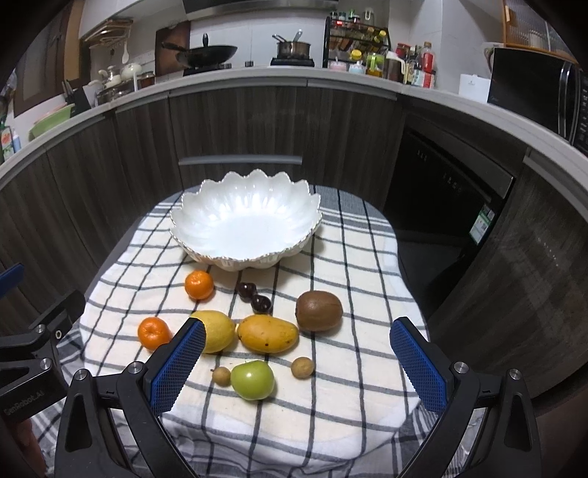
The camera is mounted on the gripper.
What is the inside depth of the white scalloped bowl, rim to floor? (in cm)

6.2

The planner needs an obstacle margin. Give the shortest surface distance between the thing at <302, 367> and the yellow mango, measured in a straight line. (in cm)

1.9

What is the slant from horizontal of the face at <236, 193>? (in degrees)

45

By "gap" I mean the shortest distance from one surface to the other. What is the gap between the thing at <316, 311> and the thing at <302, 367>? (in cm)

3.9

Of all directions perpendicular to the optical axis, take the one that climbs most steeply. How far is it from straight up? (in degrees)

40

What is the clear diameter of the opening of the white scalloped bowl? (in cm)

27.1

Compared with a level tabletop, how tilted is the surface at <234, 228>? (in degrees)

2

